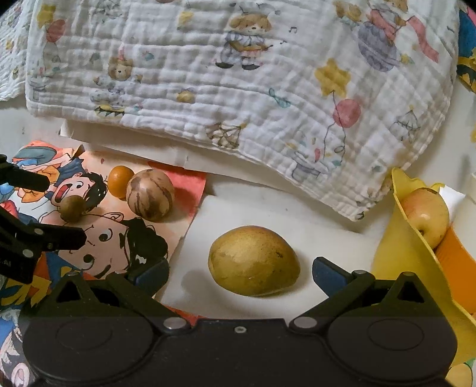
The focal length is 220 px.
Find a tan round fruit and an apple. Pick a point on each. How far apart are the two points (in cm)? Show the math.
Tan round fruit: at (250, 261), depth ~ 14.0 cm
Apple: at (425, 208), depth ~ 13.5 cm
Difference across the image ~ 14.9 cm
Depth difference = 14.0 - 13.5 = 0.5 cm
Straight-line distance = sqrt(difference across the image**2 + depth difference**2) = sqrt(14.9**2 + 0.5**2) = 14.9 cm
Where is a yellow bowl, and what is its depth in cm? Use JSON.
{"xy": [402, 250], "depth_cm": 12.8}
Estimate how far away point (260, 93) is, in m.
0.165
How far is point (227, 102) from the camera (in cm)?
17.6
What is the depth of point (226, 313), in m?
0.152
